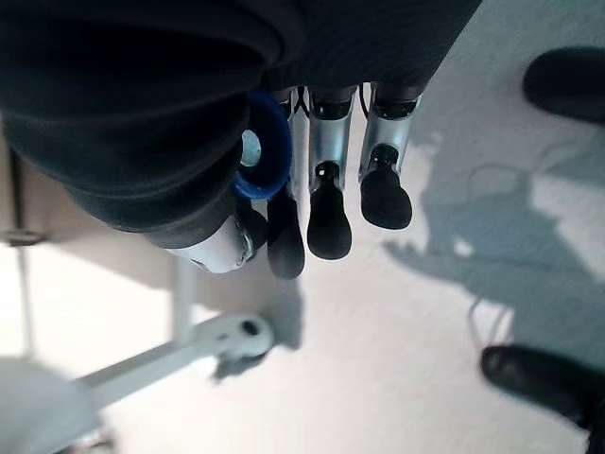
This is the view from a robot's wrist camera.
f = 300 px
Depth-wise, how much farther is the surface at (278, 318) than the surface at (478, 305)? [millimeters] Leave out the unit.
163
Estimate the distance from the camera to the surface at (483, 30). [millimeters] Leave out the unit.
374
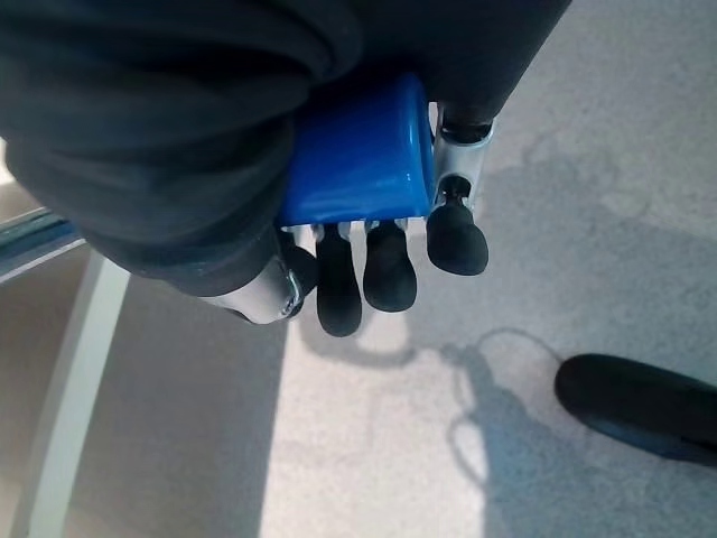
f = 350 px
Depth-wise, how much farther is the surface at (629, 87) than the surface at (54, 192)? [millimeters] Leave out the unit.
310
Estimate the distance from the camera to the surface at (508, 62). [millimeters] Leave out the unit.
78
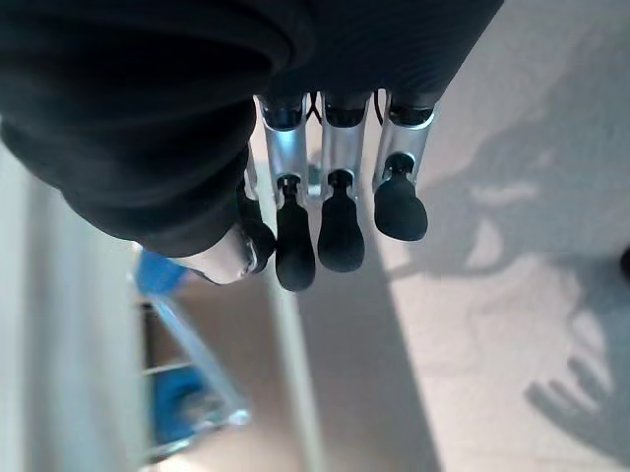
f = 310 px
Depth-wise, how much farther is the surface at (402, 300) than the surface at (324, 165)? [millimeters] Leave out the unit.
418
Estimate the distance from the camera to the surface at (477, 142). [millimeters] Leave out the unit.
467
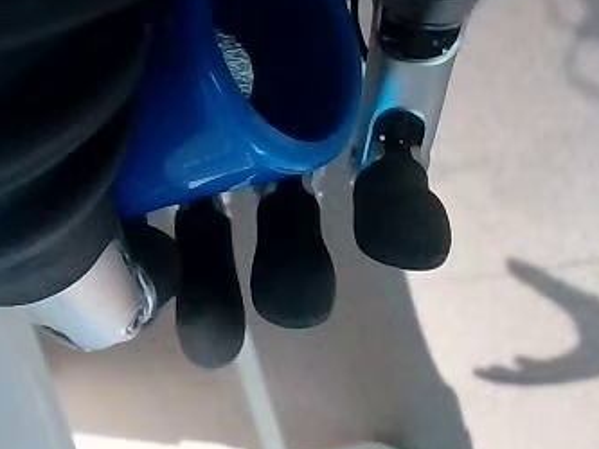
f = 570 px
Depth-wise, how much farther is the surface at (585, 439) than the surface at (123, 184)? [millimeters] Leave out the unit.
495
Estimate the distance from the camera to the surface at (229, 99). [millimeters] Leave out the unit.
82
